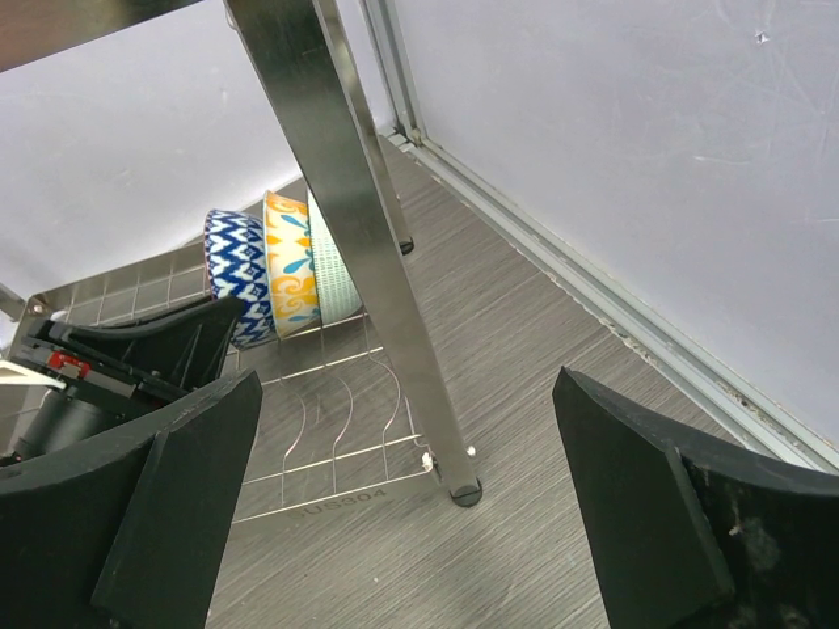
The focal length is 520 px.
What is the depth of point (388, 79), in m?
0.65
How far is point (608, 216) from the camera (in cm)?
45.9
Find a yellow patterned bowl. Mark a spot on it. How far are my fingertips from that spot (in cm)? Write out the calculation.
Where the fingertips would meet: at (405, 382), depth ≈ 14.9 cm
Yellow patterned bowl: at (292, 288), depth ≈ 38.0 cm
Ahead = object depth − fingertip depth = 38.0 − 14.9 = 23.1 cm
Right of the fingertips ≈ -8.6 cm
Down from the fingertips ≈ -4.1 cm
Straight-line distance = √(ahead² + right² + down²) = √(23.1² + (-8.6)² + (-4.1)²) = 25.0 cm
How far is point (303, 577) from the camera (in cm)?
36.3
